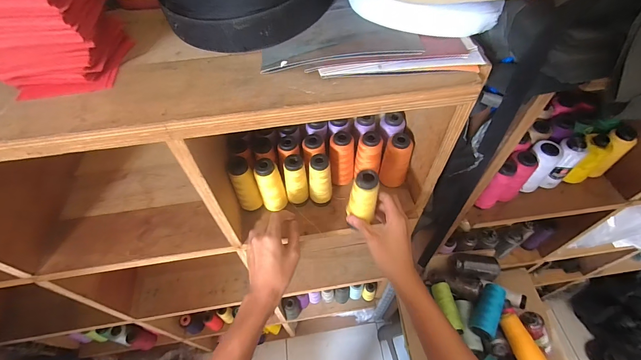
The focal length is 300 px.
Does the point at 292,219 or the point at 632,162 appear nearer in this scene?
the point at 292,219

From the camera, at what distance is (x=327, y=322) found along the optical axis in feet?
4.39

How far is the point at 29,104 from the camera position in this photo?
311mm

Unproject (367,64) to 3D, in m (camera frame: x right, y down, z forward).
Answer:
(0.049, -0.122, 0.320)

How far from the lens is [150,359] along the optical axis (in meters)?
1.18

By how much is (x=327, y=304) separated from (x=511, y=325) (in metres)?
0.58

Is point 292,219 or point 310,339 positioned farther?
point 310,339

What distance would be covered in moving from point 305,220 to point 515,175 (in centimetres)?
38.1

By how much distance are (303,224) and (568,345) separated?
4.809ft

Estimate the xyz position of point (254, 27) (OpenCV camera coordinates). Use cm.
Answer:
(-7.2, -16.7, 33.0)

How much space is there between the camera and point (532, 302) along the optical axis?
73.4 cm

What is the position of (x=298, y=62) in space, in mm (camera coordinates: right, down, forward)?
(-24, -128, 329)

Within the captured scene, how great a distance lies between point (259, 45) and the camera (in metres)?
0.35

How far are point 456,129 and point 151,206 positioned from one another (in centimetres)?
53.9

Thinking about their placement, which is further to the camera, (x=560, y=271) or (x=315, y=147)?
(x=560, y=271)

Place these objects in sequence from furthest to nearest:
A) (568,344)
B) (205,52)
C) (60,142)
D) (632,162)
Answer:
(568,344) > (632,162) > (205,52) > (60,142)

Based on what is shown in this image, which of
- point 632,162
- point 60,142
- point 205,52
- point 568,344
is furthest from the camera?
point 568,344

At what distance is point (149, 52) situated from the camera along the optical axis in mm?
362

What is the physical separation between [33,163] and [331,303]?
0.89 metres

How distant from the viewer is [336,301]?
1061 millimetres

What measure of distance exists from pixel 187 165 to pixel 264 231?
6.09 inches

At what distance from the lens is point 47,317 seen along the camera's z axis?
732 millimetres

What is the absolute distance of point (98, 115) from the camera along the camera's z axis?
29.5 cm
